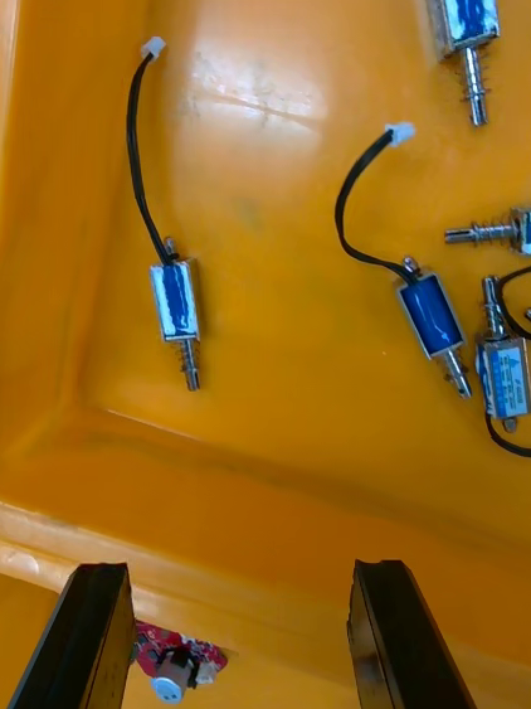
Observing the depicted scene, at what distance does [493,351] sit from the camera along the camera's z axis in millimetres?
180

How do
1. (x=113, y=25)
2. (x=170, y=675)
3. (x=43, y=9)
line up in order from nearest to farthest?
(x=43, y=9), (x=113, y=25), (x=170, y=675)

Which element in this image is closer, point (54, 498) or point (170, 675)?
point (54, 498)

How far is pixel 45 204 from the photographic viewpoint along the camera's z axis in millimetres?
155

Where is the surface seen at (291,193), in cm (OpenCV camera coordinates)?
(0.9, -5.9, 18.2)

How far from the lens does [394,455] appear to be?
0.210 m

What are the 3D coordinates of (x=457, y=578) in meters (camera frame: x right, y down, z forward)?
(0.071, 0.083, 0.187)

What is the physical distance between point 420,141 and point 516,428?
113 millimetres

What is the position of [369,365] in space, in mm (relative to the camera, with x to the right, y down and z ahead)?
(41, 4, 199)

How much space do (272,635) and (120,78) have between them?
0.196m

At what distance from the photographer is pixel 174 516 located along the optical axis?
0.174 m

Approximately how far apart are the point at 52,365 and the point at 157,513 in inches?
2.76

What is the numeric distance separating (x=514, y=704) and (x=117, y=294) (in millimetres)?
199

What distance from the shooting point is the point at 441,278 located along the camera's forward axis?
0.186m

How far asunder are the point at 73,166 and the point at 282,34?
0.085 m

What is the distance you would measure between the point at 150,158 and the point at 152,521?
0.132 m

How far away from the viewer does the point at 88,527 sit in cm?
16.0

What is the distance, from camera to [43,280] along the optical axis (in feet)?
0.545

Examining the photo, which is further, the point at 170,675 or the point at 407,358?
the point at 170,675

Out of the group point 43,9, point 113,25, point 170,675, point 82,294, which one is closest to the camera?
point 43,9

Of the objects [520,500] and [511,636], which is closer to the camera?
[511,636]

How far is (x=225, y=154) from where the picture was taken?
180mm

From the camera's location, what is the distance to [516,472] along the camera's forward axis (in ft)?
0.680
